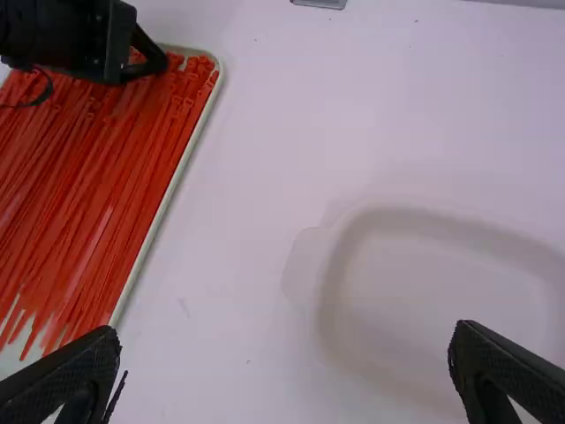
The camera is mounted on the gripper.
the pale dish at (354, 223) camera distance:
27.1 centimeters.
pixel (507, 285) / the pale dish at (354, 223) distance:
12.8 centimeters.
farther item, pixel (507, 285) vs pixel (99, 393):
Pixel (507, 285).
pixel (364, 236) z-depth:
29.5 centimeters.
farther one between pixel (264, 329) and pixel (342, 129):
Pixel (342, 129).
